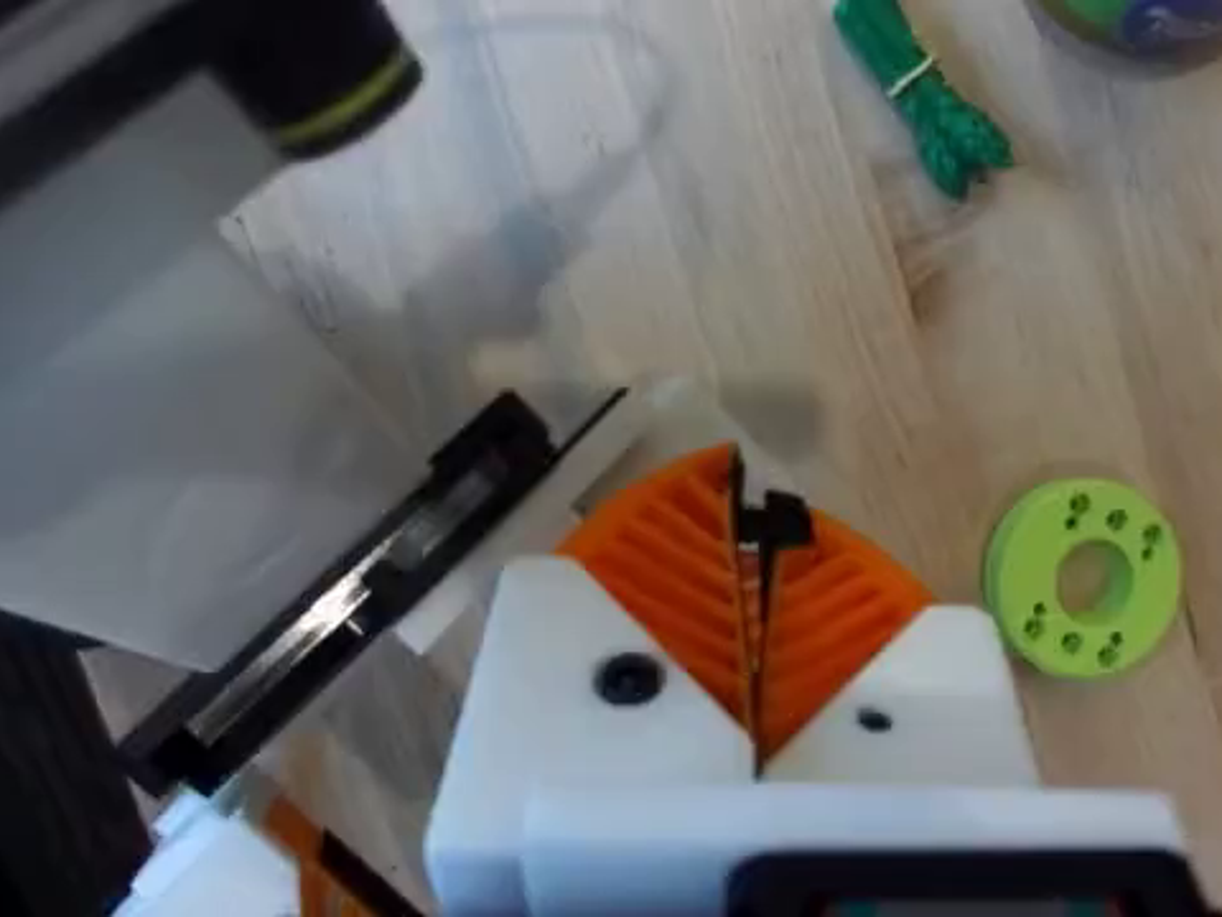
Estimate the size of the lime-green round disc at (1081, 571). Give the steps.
True span ≈ 8.6 cm
Edge pixels: (1081, 480), (1081, 676)
Apparent span = 676 − 480 = 196 px
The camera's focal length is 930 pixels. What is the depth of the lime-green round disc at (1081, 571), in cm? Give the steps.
Depth = focal length × true span ÷ apparent span = 930 × 8.6 ÷ 196 = 40.8 cm
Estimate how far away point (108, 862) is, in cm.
120.6
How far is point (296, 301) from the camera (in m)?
0.36
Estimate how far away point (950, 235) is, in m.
0.41
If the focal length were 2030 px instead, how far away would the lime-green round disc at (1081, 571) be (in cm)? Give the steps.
Depth = focal length × true span ÷ apparent span = 2030 × 8.6 ÷ 196 = 89.1 cm
